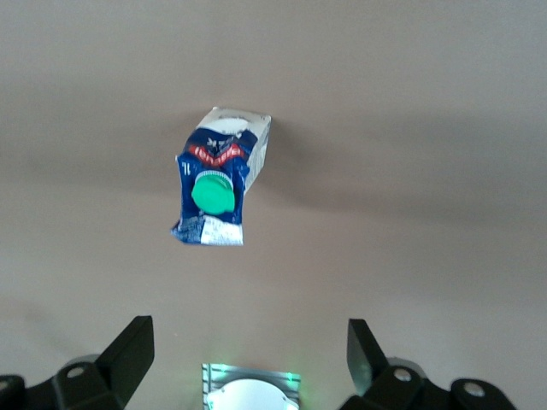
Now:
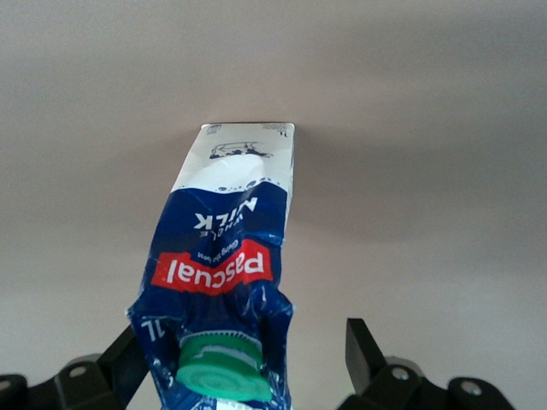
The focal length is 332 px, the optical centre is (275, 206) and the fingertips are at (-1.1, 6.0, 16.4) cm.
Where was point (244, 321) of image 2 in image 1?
[226, 174]
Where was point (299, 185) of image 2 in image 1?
[269, 159]
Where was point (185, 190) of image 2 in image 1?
[203, 128]
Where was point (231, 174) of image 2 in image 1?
[229, 126]
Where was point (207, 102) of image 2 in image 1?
[218, 94]
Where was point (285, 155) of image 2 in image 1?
[261, 126]
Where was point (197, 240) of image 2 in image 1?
[208, 147]
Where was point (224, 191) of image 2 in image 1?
[224, 133]
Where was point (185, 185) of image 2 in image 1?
[204, 126]
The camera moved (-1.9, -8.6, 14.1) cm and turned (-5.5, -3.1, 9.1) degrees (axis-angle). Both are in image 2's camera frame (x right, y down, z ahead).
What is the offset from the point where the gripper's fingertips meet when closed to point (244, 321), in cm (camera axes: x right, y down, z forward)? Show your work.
Same point in image 1: (226, 174)
Lens distortion: small
With the camera's turn undone = (226, 174) rotated by (5.5, 3.1, -9.1) degrees = (237, 149)
Disparity in y = 149 - 321 = -172 px
Pixels from centre = 149 - 206 = -57 px
Depth = (focal length × move down - pixels from centre × move ahead) / disparity = (332 × (-8.6) - (-57) × 14.1) / (-172) = (-2855.2 - (-803.7)) / (-172) = -2051.5 / (-172) = 11.9 cm
Right of the camera = (x - centre x) × depth / focal length = (244 - 275) × 11.9 / 332 = -1.1 cm
Down from the camera = (y - centre y) × depth / focal length = (321 - 206) × 11.9 / 332 = 4.1 cm
Offset = (right, down, depth) - fingertips = (-1.1, 4.1, 11.9) - (-1.1, 6.0, 16.4) = (0.0, -1.9, -4.5) cm
If I closed now, would that point be between the fingertips? no
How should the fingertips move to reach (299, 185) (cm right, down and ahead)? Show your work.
Same point in image 1: (269, 159)
Lens distortion: small
With the camera's turn undone = (269, 159) rotated by (5.5, 3.1, -9.1) degrees = (277, 126)
Disparity in y = 126 - 185 = -59 px
Pixels from centre = 126 - 206 = -80 px
Depth = (focal length × move down - pixels from centre × move ahead) / disparity = (332 × (-8.6) - (-80) × 14.1) / (-59) = (-2855.2 - (-1128)) / (-59) = -1727.2 / (-59) = 29.3 cm
Right of the camera = (x - centre x) × depth / focal length = (299 - 275) × 29.3 / 332 = 2.1 cm
Down from the camera = (y - centre y) × depth / focal length = (185 - 206) × 29.3 / 332 = -1.9 cm
Offset = (right, down, depth) - fingertips = (2.1, -1.9, 29.3) - (-1.1, 6.0, 16.4) = (3.2, -7.9, 12.9) cm
If I closed now, would that point be between the fingertips? no
